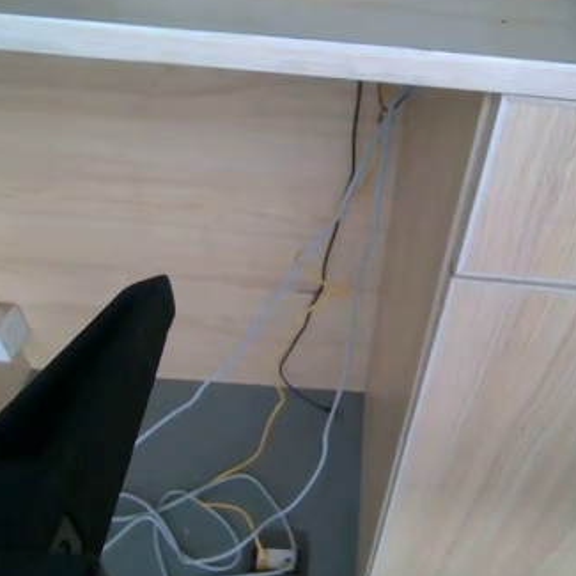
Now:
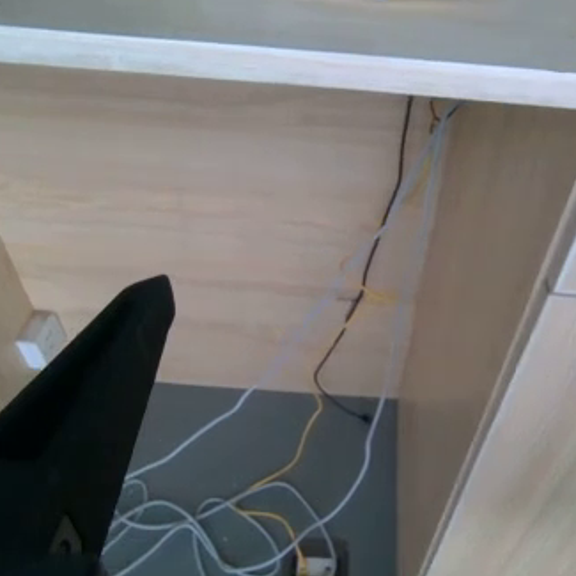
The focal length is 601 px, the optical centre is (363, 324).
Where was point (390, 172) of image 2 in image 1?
[346, 163]
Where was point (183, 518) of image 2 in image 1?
[144, 510]
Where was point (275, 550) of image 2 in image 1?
[236, 541]
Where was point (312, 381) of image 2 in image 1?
[277, 374]
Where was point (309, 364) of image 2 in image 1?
[272, 356]
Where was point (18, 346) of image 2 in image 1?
out of view
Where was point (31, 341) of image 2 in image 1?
out of view
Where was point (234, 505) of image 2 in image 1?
[196, 497]
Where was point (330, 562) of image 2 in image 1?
[290, 554]
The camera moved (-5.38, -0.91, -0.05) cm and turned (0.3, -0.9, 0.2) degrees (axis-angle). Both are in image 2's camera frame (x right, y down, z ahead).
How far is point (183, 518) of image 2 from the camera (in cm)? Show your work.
Same point in image 1: (144, 510)
Lens distortion: small
With the camera's turn undone = (144, 510) rotated by (-0.3, 0.9, -0.2) degrees = (155, 513)
Disparity in x = 155 − 183 = -28 px
Pixels from centre = 155 − 363 = -208 px
Depth = (focal length × move right − pixels from centre × move ahead) ÷ disparity = (601 × (-5.38) − (-208) × (-0.05)) ÷ (-28) = (-3233.38 − 10.4) ÷ (-28) = -3243.78 ÷ (-28) = 115.8 cm
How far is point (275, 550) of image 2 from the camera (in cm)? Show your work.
Same point in image 1: (236, 541)
Lens distortion: small
With the camera's turn undone = (236, 541) rotated by (-0.3, 0.9, -0.2) degrees = (246, 544)
Disparity in x = 246 − 275 = -29 px
Pixels from centre = 246 − 363 = -117 px
Depth = (focal length × move right − pixels from centre × move ahead) ÷ disparity = (601 × (-5.38) − (-117) × (-0.05)) ÷ (-29) = (-3233.38 − 5.85) ÷ (-29) = -3239.23 ÷ (-29) = 111.7 cm
